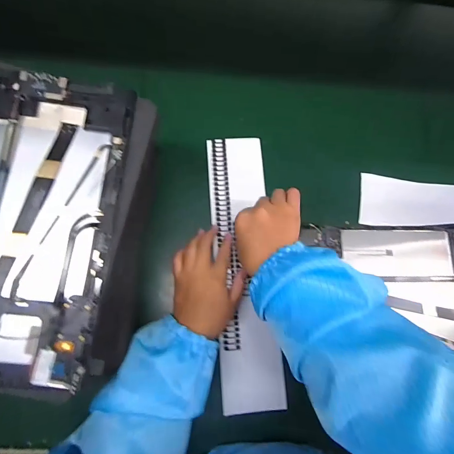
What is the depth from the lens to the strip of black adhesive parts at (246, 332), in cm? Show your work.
Edges: (238, 137), (255, 411)
True span across the view ≈ 35.2 cm
Span in pixels = sqrt((255 - 238)^2 + (411 - 137)^2) = 275 px
Focal length ≈ 320 px
Depth = focal length * true span / span in pixels = 320 * 35.2 / 275 = 41.0 cm
